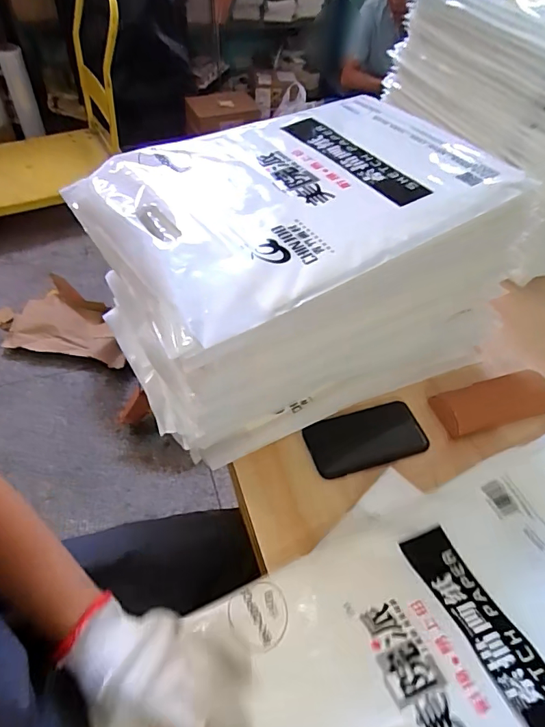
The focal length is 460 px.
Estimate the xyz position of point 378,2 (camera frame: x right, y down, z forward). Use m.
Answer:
(0.464, -1.588, 2.021)

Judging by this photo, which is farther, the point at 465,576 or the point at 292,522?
the point at 292,522

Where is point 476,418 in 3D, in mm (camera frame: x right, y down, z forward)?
(263, 71, 607)

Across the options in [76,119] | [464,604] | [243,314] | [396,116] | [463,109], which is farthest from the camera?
[76,119]

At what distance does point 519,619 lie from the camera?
0.436m

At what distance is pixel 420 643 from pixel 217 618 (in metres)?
0.185

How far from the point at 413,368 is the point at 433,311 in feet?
0.328

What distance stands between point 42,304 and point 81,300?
0.445ft

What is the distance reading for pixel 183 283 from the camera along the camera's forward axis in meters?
0.385

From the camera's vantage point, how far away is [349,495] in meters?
0.541

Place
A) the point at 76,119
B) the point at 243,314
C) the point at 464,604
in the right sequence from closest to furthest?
the point at 243,314, the point at 464,604, the point at 76,119

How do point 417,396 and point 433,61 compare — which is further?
point 433,61

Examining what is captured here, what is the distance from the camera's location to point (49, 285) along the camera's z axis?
5.942ft

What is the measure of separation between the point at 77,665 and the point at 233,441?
26.7 centimetres

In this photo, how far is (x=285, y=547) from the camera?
0.502 meters

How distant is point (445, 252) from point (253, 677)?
0.450 metres

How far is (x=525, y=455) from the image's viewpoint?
0.580m

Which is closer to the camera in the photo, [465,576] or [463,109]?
[465,576]

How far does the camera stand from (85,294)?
1824 mm

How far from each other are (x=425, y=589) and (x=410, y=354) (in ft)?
0.950

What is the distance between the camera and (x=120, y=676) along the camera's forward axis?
1.219 ft

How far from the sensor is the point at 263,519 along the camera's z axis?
518 mm

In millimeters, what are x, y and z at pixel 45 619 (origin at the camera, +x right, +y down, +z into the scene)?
(-192, 217, 380)
